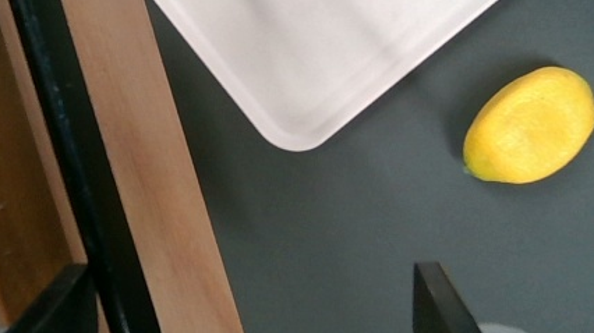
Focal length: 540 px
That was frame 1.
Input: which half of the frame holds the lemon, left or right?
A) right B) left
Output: A)
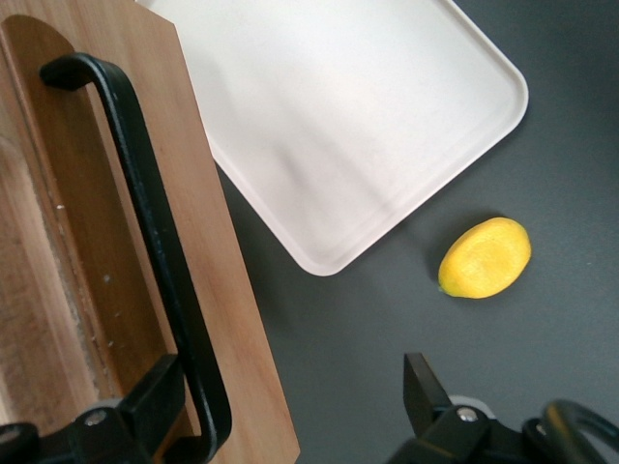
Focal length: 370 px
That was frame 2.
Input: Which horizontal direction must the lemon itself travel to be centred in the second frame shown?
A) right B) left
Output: B)
